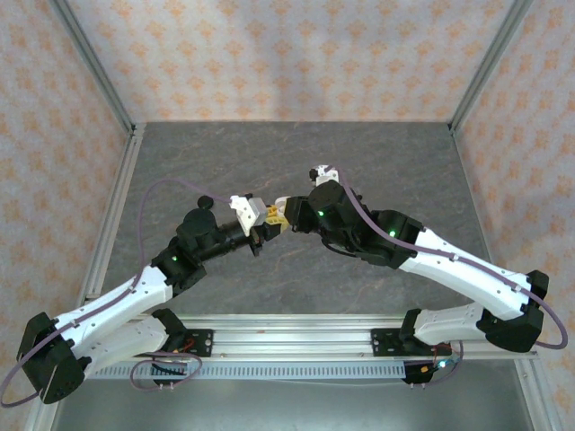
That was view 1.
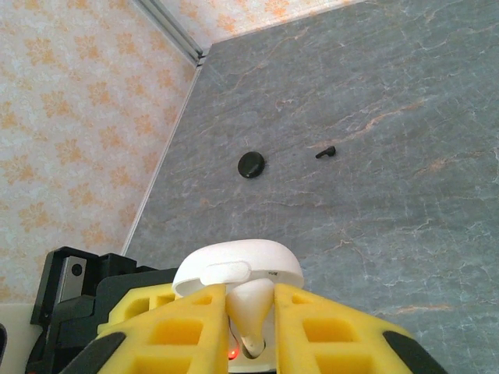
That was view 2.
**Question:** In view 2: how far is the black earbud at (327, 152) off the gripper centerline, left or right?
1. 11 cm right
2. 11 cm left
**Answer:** 1

